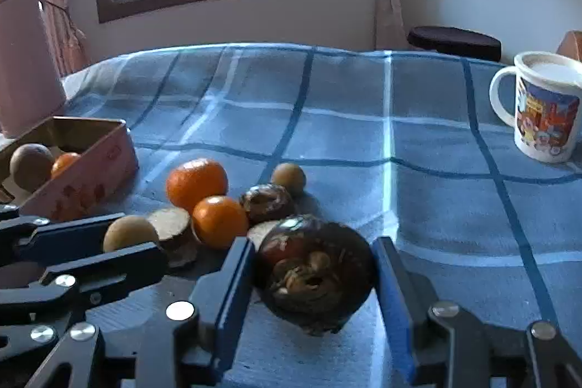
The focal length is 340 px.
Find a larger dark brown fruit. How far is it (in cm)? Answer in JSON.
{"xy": [315, 268], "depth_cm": 10.0}
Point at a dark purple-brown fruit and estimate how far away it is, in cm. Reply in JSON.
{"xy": [266, 201], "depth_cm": 22.2}
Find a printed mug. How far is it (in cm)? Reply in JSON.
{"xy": [555, 86], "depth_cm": 24.4}
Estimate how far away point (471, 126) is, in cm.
35.6
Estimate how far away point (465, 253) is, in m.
0.199
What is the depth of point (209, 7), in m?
1.345
